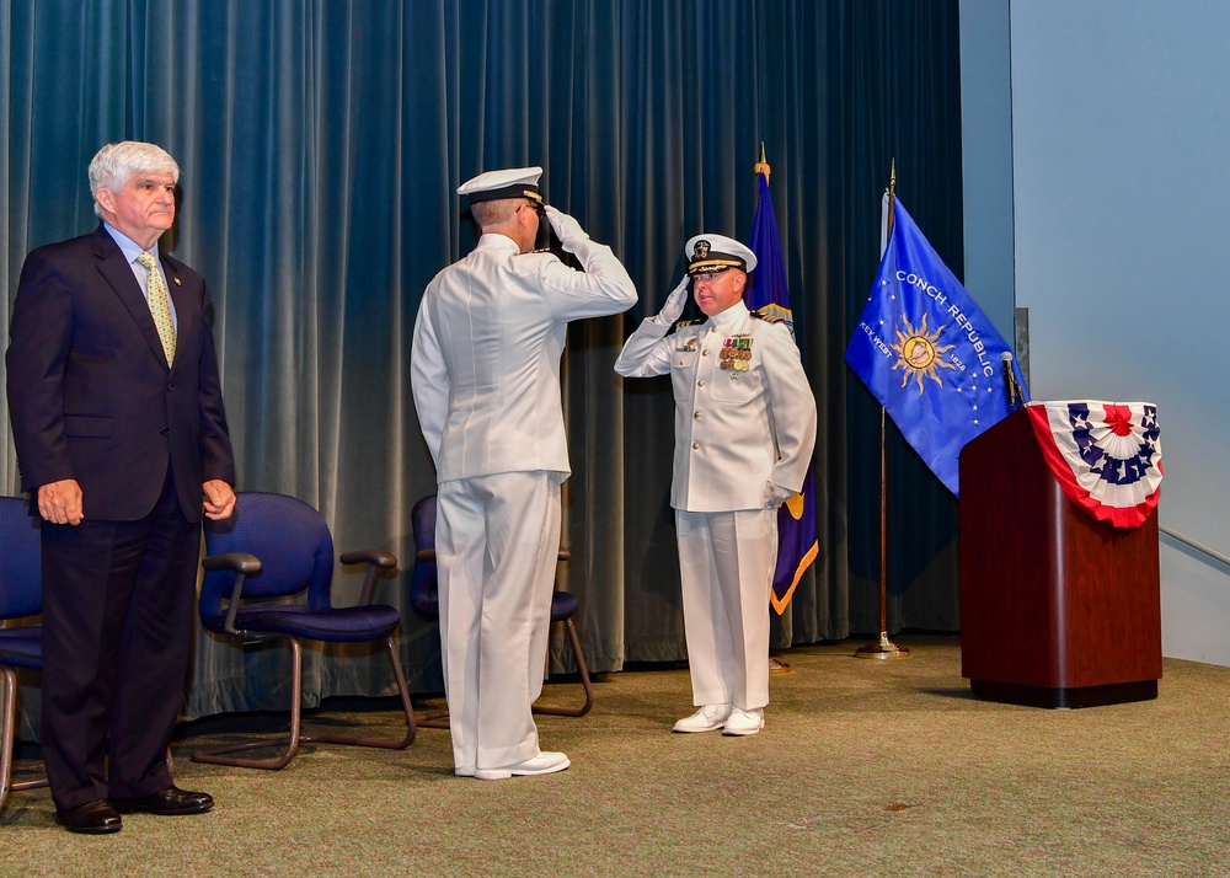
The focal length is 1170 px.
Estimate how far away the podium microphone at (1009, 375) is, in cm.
585.5
